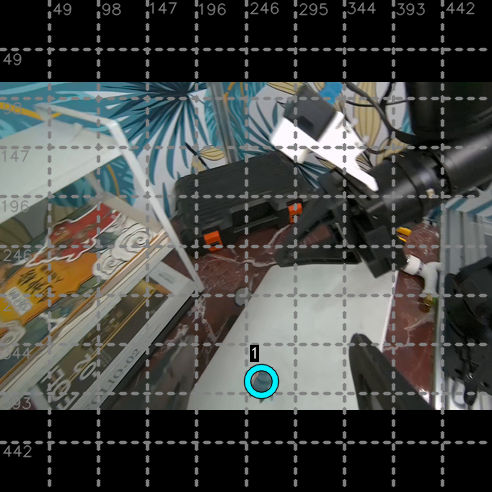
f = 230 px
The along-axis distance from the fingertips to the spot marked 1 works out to 76 mm.
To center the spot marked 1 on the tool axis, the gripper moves 10 mm to the left and 164 mm down.
